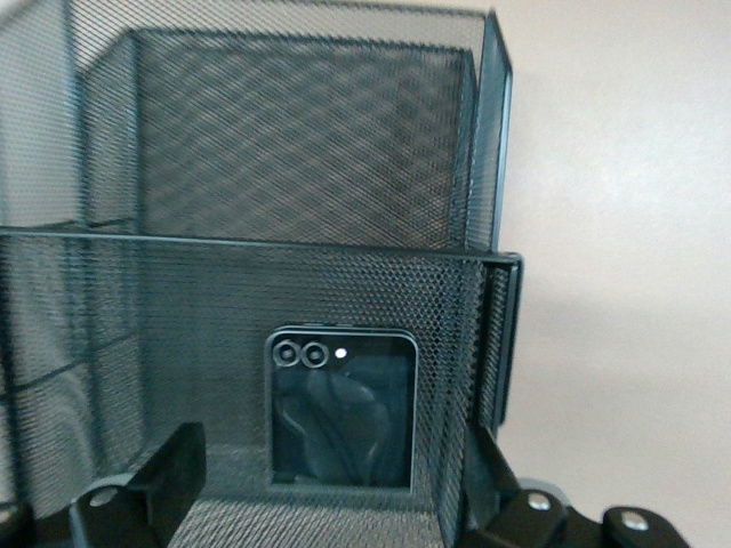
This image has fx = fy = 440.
Can you tell how far the squarish black folded phone at (340, 408) is from the camera (centimeters)? Reply in plain English. -> The estimated depth of the squarish black folded phone at (340, 408) from the camera is 21.3 centimetres.
